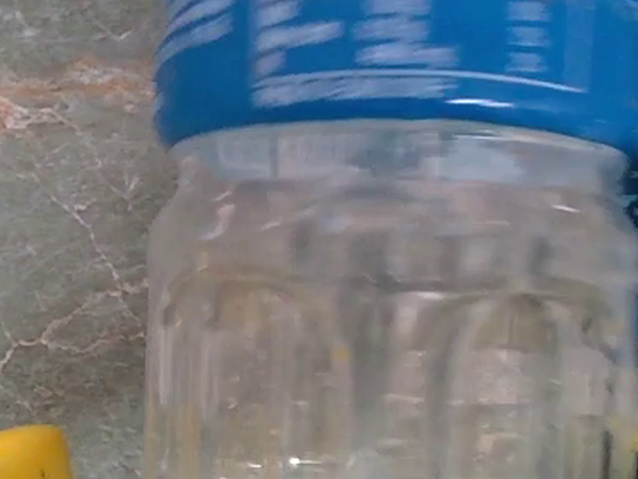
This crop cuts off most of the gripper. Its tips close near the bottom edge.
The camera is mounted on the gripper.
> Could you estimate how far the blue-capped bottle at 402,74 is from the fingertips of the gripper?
2.2 in.
